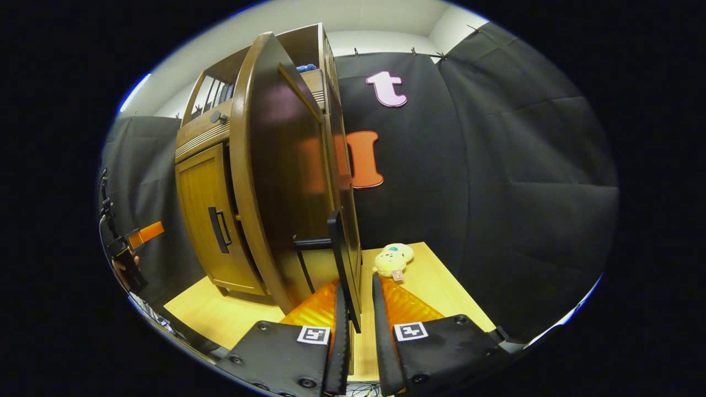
What's the z-distance of the point at (446, 260) from the camera?
a. 50.5 cm
b. 80.0 cm
Answer:
b
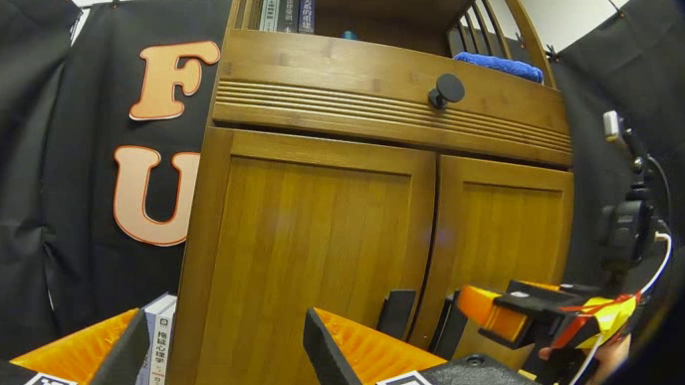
What's the z-distance of the book at (157, 341) from the camera?
a. 41.6 cm
b. 11.1 cm
c. 5.7 cm
d. 21.5 cm
Answer:
a
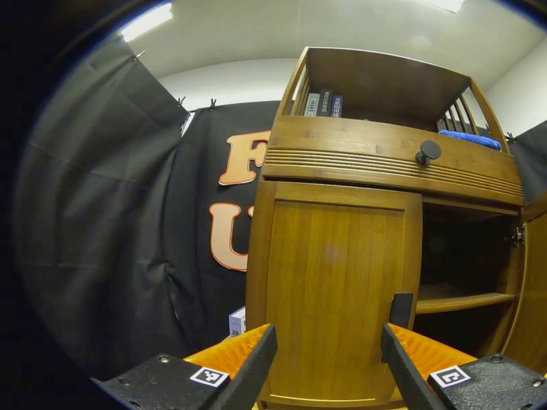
What's the z-distance of the shelf at (463, 302) from the camera?
a. 23.0 cm
b. 45.3 cm
Answer:
a
